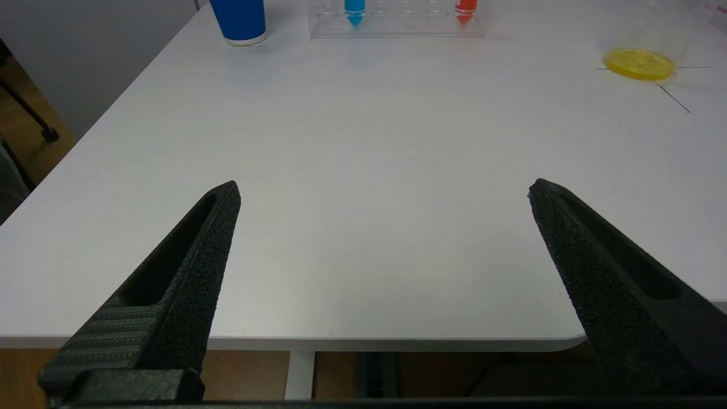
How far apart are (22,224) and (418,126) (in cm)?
36.6

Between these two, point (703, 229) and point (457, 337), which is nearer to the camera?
point (457, 337)

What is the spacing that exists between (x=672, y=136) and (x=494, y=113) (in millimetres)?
173

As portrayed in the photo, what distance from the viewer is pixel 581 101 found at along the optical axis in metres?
0.402

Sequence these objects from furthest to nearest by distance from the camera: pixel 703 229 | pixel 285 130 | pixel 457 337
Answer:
1. pixel 285 130
2. pixel 703 229
3. pixel 457 337

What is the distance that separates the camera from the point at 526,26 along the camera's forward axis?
50.7 centimetres

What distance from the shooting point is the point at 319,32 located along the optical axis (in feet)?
1.712

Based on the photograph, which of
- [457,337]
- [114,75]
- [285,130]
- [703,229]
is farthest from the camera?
[114,75]

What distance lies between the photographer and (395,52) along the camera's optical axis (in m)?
0.475

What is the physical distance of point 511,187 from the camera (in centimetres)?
32.0

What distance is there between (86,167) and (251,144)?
16.0 centimetres

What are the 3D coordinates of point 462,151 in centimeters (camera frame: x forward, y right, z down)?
(35.2, 9.9, -4.8)

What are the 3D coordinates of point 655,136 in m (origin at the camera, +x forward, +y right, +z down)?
(0.362, 0.295, -0.065)

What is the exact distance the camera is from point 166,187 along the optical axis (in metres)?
0.330

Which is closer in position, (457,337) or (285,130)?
(457,337)

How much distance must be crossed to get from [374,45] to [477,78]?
14.5 centimetres

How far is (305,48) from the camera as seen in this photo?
488mm

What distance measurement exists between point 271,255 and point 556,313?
0.204m

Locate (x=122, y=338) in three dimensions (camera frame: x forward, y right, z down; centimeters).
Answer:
(6.7, -4.4, 2.5)

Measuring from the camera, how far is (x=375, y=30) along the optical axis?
52.4cm

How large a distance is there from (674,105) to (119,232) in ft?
1.840

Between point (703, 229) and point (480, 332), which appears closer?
point (480, 332)

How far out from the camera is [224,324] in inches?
9.58
